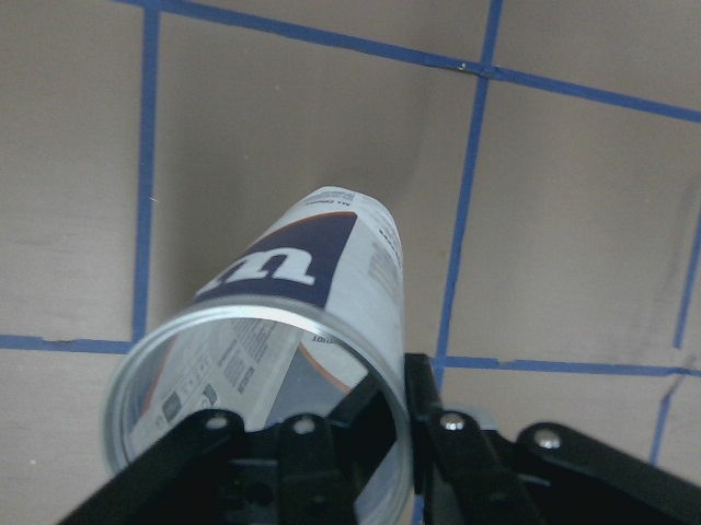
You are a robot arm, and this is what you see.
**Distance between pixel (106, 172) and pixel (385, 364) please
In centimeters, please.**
29.2 centimeters

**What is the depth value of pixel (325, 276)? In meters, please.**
0.158 meters

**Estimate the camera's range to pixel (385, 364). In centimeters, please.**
13.5 centimeters

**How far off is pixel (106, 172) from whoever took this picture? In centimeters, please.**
34.9 centimeters

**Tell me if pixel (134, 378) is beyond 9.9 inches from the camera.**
no

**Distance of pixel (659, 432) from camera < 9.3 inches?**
no

